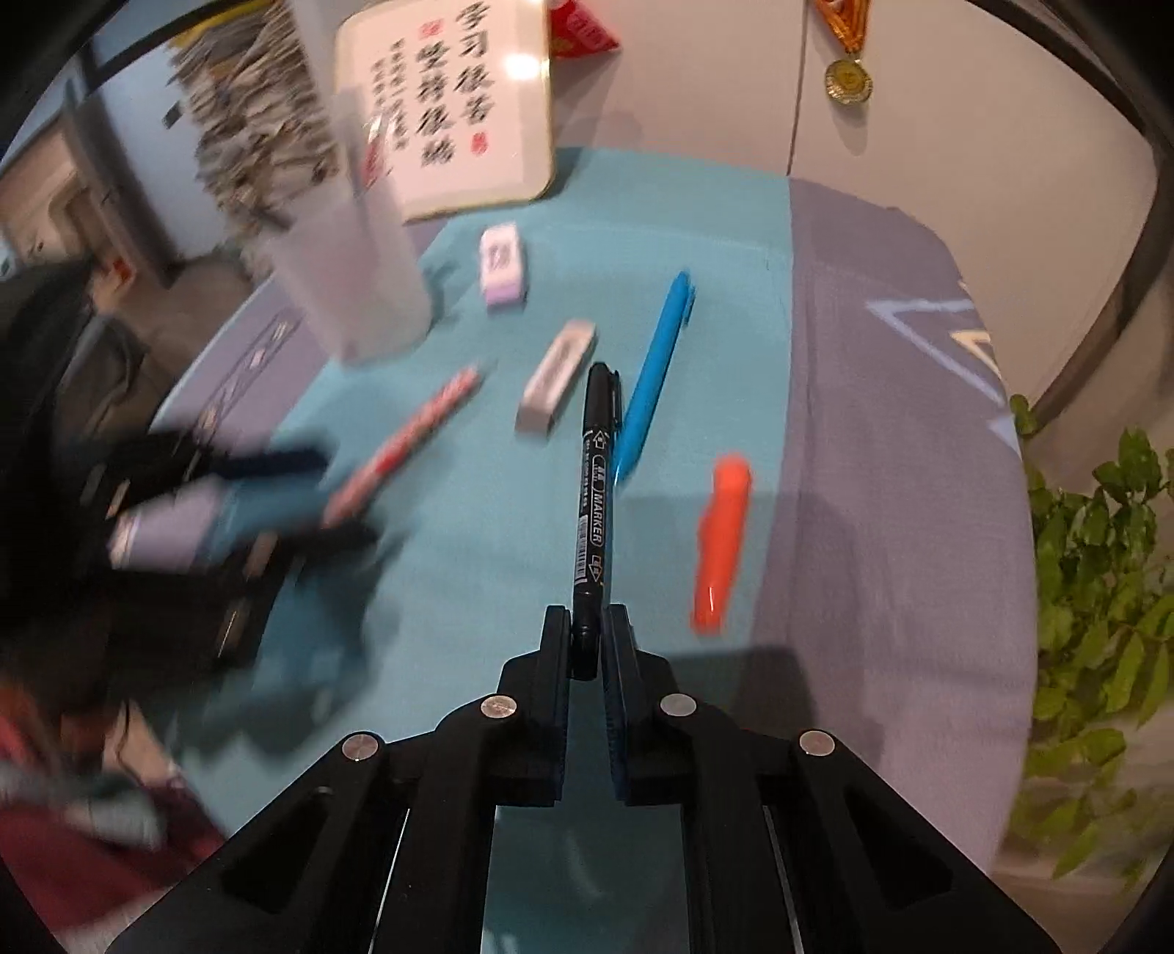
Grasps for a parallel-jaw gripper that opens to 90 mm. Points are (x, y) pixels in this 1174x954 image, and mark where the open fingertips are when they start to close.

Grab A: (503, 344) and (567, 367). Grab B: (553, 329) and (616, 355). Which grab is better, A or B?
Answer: B

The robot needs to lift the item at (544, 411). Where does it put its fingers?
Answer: [[522, 452], [607, 321]]

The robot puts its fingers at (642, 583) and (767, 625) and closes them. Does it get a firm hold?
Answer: No

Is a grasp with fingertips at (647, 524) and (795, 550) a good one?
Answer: Yes

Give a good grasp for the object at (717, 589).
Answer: [[674, 529], [769, 548]]

